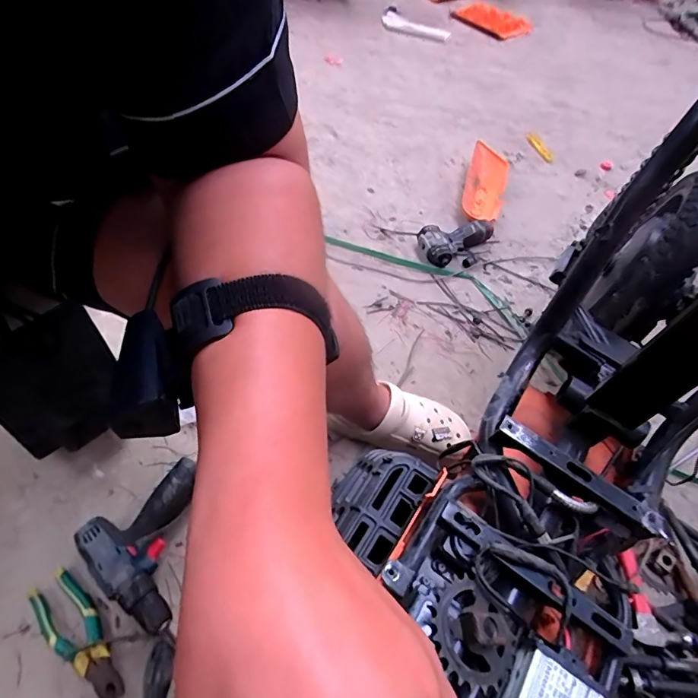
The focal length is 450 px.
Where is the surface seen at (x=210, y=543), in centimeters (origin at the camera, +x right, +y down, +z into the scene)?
(-4.9, 6.8, 16.0)

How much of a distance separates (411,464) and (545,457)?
6.15 inches

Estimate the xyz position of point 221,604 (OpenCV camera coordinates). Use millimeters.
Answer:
(-41, 82, 145)

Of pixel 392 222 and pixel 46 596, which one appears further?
pixel 392 222

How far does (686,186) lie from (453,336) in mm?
467

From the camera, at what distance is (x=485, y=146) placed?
133.0 cm

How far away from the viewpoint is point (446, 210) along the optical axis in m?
1.234

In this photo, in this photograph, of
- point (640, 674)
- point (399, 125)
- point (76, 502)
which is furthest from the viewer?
point (399, 125)

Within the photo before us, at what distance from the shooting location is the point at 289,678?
129mm

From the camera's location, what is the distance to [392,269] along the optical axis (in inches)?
43.30

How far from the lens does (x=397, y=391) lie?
78.5 centimetres

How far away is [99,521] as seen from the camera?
25.83 inches

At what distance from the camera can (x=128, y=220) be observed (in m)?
0.320

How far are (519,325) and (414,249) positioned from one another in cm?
32.0

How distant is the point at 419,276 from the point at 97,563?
2.709 feet

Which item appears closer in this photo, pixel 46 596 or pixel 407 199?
pixel 46 596

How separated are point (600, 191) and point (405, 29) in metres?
1.294

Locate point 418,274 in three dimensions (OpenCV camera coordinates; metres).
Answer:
(0.166, -0.178, 1.081)

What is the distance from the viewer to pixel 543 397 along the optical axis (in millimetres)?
661

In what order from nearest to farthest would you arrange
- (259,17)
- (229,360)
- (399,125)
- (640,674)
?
(229,360), (259,17), (640,674), (399,125)

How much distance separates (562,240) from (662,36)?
124.8 centimetres

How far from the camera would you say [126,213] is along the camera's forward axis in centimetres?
31.9

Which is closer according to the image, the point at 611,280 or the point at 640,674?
the point at 640,674
